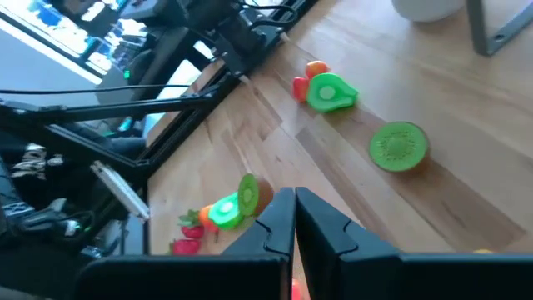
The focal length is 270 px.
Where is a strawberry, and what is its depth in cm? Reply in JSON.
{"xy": [184, 247], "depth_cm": 37.0}
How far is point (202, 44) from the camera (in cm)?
76.6
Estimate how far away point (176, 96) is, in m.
0.696
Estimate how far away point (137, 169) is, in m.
0.562
